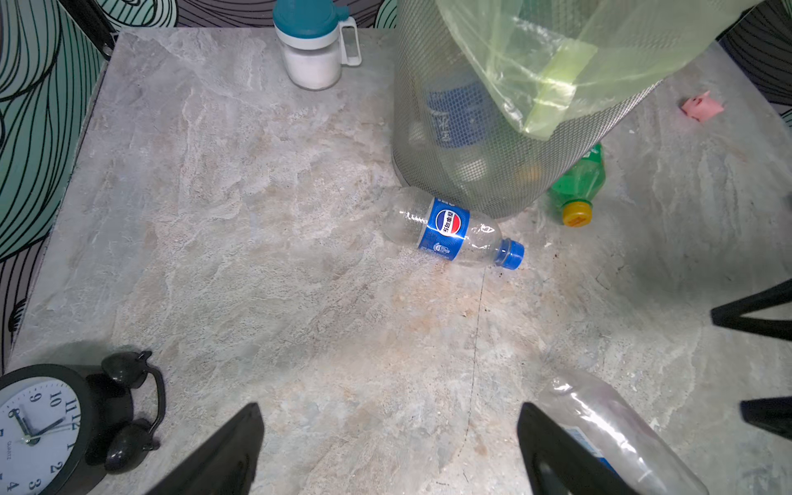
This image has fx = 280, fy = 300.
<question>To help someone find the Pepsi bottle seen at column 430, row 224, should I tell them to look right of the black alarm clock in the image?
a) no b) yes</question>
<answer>b) yes</answer>
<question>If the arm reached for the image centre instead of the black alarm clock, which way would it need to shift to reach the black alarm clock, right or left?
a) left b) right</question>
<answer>a) left</answer>
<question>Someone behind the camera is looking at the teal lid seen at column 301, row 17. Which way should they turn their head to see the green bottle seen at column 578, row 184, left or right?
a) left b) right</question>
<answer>b) right</answer>
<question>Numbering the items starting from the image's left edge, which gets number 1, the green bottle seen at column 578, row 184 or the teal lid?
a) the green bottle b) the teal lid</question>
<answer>b) the teal lid</answer>
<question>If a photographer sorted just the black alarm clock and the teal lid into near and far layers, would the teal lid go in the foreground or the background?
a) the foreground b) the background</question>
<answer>b) the background</answer>
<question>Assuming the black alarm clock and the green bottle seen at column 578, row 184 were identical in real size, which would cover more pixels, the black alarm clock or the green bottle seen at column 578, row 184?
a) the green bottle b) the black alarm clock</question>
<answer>b) the black alarm clock</answer>
